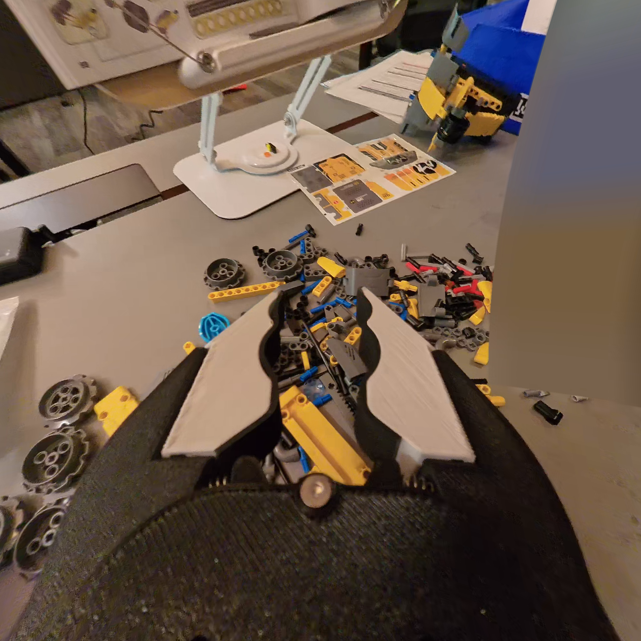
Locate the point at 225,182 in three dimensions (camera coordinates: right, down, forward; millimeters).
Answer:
(-124, -180, 351)

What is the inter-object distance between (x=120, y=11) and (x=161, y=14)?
24mm

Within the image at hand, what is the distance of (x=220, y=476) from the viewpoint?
63 mm

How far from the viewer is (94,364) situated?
8.77 inches

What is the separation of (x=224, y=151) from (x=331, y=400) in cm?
38.8

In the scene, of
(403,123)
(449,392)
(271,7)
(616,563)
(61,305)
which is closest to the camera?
(449,392)

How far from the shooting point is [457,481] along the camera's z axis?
5.7 centimetres

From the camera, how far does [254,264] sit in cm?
27.8

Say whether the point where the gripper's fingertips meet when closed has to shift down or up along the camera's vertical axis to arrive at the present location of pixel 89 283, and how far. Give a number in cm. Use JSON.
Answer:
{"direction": "up", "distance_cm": 2.2}

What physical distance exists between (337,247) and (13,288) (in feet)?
1.08

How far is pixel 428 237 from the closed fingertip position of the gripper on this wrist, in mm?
198

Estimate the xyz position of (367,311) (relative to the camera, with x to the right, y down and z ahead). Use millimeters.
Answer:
(20, -4, 118)

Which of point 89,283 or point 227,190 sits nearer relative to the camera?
point 89,283

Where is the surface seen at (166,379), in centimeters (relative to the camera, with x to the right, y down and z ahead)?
(-4.7, 1.8, 8.2)

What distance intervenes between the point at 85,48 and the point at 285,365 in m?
0.24

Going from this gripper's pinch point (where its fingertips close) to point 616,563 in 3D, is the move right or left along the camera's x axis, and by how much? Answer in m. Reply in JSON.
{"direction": "right", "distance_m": 0.165}

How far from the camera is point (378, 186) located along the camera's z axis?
0.34 meters

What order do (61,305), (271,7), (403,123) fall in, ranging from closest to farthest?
(271,7)
(61,305)
(403,123)

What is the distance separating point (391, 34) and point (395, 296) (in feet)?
7.05

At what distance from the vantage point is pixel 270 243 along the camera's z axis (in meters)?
0.29

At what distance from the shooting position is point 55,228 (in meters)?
0.32

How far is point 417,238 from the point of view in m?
0.29

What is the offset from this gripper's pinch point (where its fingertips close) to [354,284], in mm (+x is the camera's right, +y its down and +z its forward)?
(30, -17, 86)

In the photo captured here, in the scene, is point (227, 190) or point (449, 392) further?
point (227, 190)

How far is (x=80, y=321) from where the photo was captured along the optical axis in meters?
0.25

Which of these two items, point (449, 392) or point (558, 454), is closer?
point (449, 392)

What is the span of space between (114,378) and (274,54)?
28.9cm
